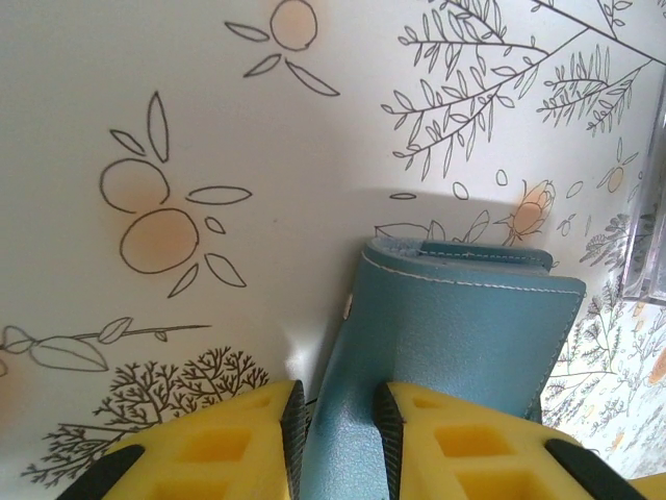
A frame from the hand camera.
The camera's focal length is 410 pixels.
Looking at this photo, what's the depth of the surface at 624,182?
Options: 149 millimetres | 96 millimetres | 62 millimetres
149 millimetres
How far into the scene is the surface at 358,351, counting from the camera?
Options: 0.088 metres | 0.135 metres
0.088 metres
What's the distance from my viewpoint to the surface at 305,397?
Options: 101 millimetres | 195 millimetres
101 millimetres
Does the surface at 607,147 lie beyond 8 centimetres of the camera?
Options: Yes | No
Yes
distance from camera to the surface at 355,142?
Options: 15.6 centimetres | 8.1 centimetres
8.1 centimetres
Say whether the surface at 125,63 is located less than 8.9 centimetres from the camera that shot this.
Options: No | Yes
Yes
